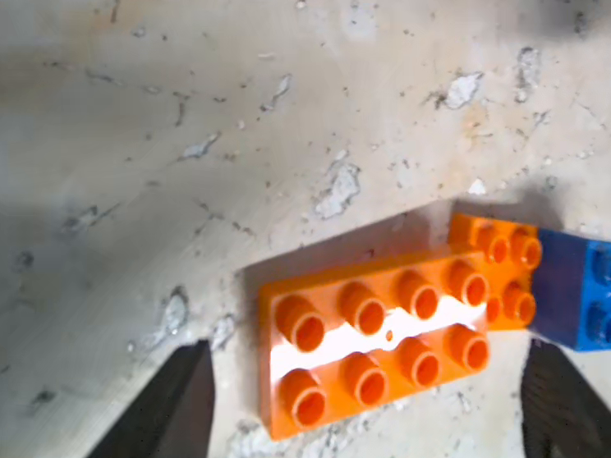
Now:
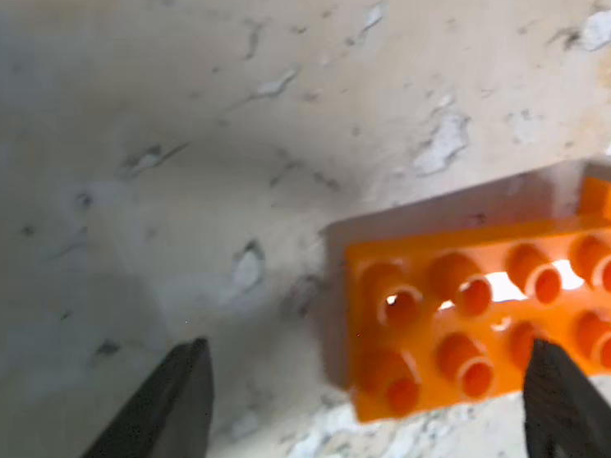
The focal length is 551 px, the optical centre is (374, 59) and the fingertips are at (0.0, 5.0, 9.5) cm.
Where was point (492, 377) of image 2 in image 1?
[384, 385]
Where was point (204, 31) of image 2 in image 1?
[138, 104]
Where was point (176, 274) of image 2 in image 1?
[110, 322]
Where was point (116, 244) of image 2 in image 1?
[54, 298]
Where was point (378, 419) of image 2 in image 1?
[289, 436]
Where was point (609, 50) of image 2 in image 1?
[469, 108]
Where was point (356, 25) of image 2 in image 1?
[267, 94]
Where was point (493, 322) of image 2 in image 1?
[384, 338]
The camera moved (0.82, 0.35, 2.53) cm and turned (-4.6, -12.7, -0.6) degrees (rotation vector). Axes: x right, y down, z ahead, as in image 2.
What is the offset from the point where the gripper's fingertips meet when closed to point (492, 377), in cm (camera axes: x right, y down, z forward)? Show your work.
Match in image 1: (384, 385)
Lens distortion: small, but non-square pixels can throw off triangulation
Depth by eye ≈ 10.8 cm
Right of the camera ≈ 2.3 cm
Down from the camera ≈ 5.8 cm
Offset = (right, down, depth) - fingertips = (2.3, 5.8, 10.8) - (0.0, 5.0, 9.5) = (2.3, 0.8, 1.3) cm
Is that point where the fingertips would close? maybe
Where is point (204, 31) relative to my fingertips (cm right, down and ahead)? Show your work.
Match in image 1: (138, 104)
Lens distortion: small
With the camera's turn undone = (138, 104) rotated by (4.6, 12.7, 0.6) degrees = (272, 56)
Shift in x = 272 - 204 = 68 px
Pixels from centre = 272 - 374 = -102 px
Depth = (focal length × move right - pixels from centre × move ahead) / shift = (551 × 0.82 - (-102) × 2.53) / 68 = (451.82 - (-258.06)) / 68 = 709.88 / 68 = 10.4 cm
Right of the camera = (x - centre x) × depth / focal length = (204 - 374) × 10.4 / 551 = -3.2 cm
Down from the camera = (y - centre y) × depth / focal length = (31 - 59) × 10.4 / 551 = -0.5 cm
Offset = (right, down, depth) - fingertips = (-3.2, -0.5, 10.4) - (0.0, 5.0, 9.5) = (-3.2, -5.5, 0.9) cm
Is that point where the fingertips would close? no
